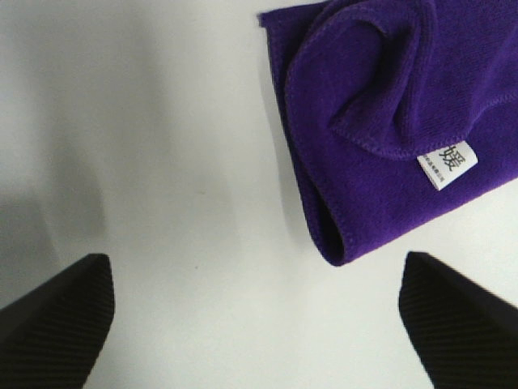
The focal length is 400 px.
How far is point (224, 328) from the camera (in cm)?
19.6
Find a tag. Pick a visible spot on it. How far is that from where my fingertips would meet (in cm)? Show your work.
Where the fingertips would meet: at (257, 281), depth: about 12.1 cm
Tag: at (447, 162), depth: about 22.1 cm
Ahead = object depth - fingertip depth = 22.1 - 12.1 = 10.0 cm
Right of the fingertips: about 10.4 cm
Down from the fingertips: about -4.0 cm
Straight-line distance = sqrt(ahead^2 + right^2 + down^2) = sqrt(10.0^2 + 10.4^2 + (-4.0)^2) = 15.0 cm
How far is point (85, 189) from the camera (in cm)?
16.6
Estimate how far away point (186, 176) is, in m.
0.180
